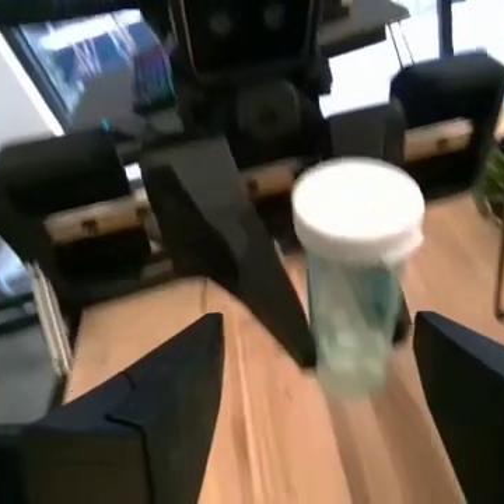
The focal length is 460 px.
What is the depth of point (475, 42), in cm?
291.2
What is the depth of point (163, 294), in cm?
65.4
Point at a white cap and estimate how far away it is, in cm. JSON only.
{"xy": [356, 195], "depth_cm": 8.9}
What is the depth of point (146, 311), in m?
0.64
